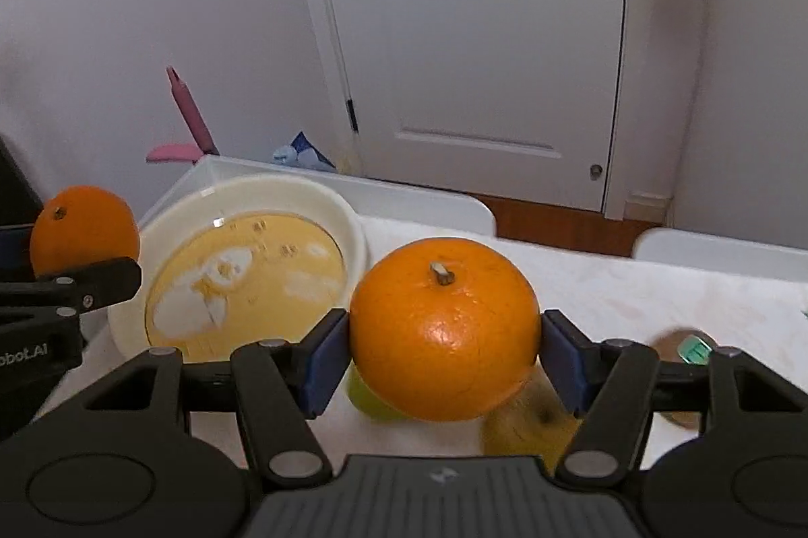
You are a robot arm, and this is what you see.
Q: 10 centimeters wide hole, the orange at [443, 328] pass or not
True or false?
A: true
Q: dist the orange at [443, 328] to the cream plate at [241, 255]? Use cm.
A: About 30.5 centimeters, straight-line.
Q: depth of the cream plate
Use cm.
A: The depth is 37.9 centimeters.
